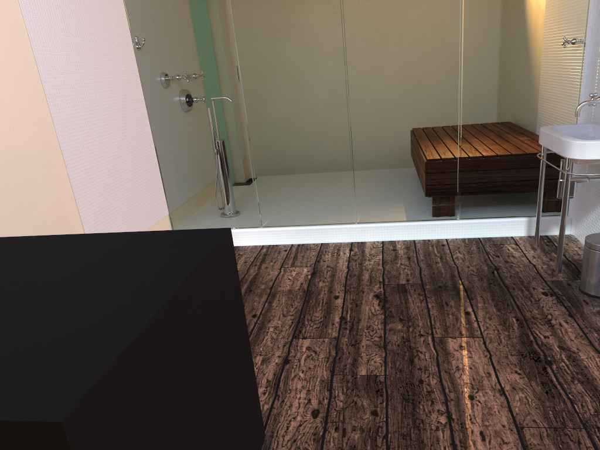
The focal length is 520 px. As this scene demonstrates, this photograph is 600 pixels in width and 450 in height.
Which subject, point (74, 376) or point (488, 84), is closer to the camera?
point (74, 376)

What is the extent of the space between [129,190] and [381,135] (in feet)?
5.35

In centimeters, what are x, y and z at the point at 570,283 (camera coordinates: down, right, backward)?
(20, 142, -272)

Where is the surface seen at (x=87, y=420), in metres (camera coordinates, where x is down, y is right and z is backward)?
(0.26, -0.31, -0.76)

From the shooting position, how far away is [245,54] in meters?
3.30

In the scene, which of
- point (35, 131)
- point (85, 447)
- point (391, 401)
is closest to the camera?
point (85, 447)

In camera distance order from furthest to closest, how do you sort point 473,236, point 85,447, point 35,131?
point 473,236 > point 35,131 > point 85,447

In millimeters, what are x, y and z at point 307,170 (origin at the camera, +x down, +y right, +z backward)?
(-511, 54, -3512)

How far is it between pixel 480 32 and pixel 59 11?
2.33 meters

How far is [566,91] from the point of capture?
3.12 metres

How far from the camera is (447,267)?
3.07 metres

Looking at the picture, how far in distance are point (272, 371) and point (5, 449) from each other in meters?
1.50

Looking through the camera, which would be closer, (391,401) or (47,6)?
(391,401)

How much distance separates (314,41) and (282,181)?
92cm

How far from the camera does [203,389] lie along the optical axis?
1.24 meters

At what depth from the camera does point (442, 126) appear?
10.8 ft

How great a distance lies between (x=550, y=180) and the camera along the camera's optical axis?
10.9ft

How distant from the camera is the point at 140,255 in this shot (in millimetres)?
1329

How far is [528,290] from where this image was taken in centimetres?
269

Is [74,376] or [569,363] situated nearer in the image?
[74,376]

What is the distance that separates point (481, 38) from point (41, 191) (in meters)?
2.57

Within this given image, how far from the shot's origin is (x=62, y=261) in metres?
1.33

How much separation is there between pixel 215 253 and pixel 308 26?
2.32 meters
